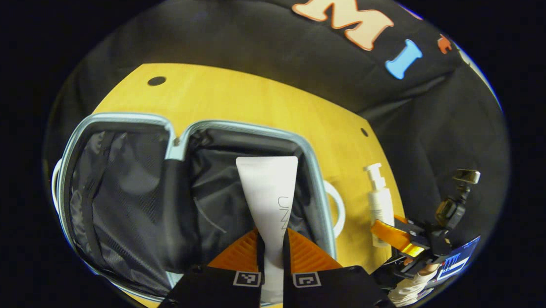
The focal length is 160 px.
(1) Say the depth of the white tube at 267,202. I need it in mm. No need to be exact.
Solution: 104
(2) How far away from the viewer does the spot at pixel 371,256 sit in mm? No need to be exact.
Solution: 281
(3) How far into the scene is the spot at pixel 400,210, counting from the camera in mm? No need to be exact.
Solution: 530
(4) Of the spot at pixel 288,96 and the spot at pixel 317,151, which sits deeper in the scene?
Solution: spot at pixel 288,96
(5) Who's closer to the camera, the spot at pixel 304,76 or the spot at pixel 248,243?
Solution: spot at pixel 248,243
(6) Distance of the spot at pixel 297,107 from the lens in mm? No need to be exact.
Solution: 469
